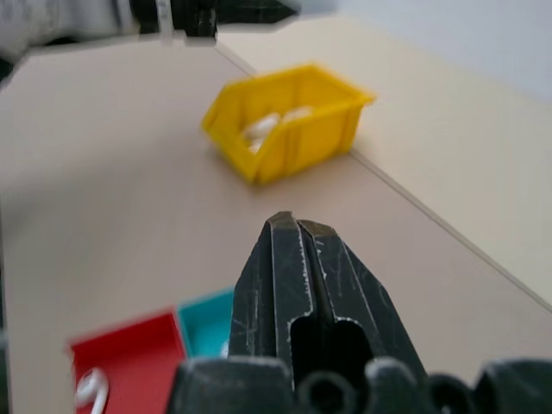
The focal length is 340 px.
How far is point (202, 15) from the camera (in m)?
0.300
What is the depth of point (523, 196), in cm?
39.6
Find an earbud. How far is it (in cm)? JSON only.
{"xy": [92, 387], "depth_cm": 21.8}
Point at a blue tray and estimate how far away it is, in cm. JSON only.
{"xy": [205, 316], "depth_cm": 24.9}
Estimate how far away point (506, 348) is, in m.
0.260
